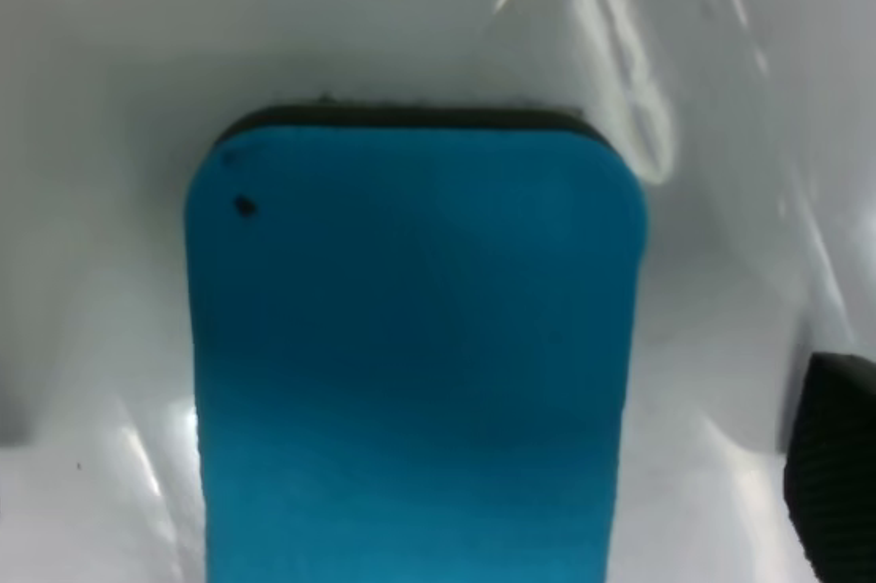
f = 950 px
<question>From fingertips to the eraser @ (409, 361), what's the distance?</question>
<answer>approximately 0.020 m</answer>
